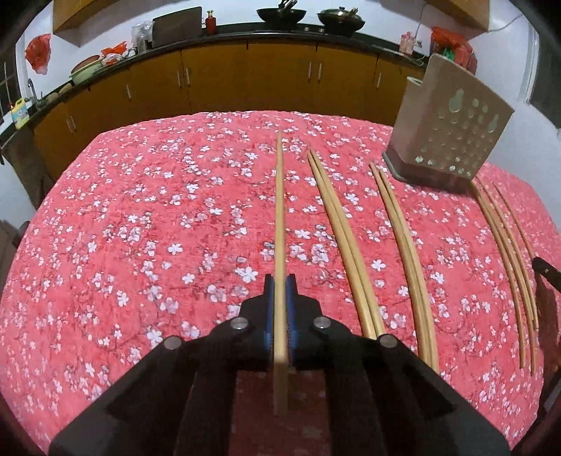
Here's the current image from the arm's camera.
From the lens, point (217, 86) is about 1015 mm away.
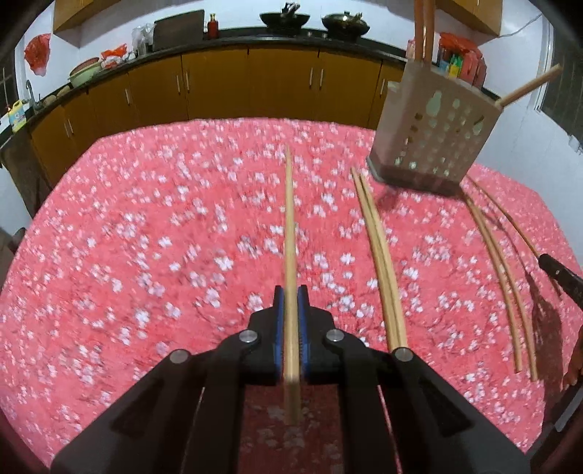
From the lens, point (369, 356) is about 62 mm away.
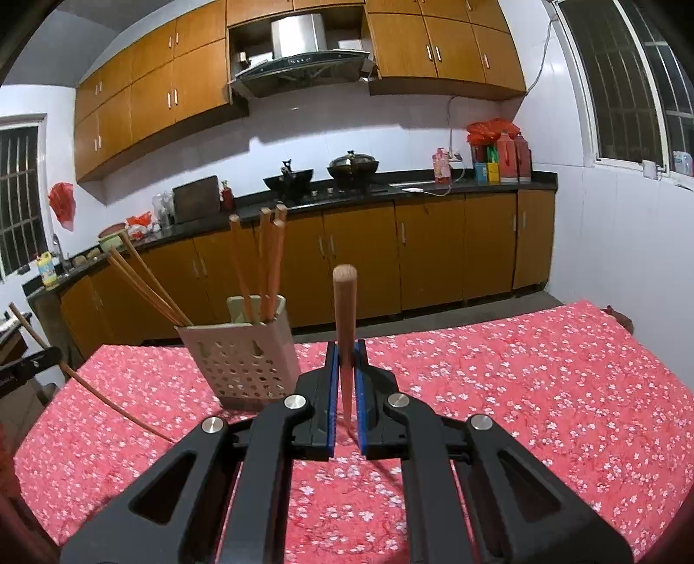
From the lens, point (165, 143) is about 1529 mm away.
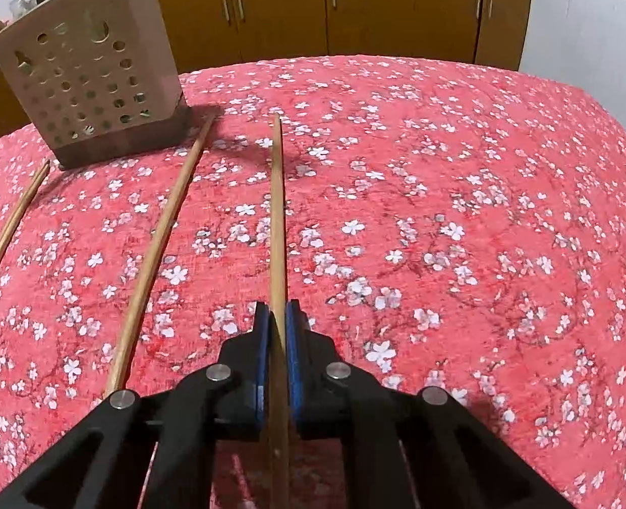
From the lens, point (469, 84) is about 270 mm away.
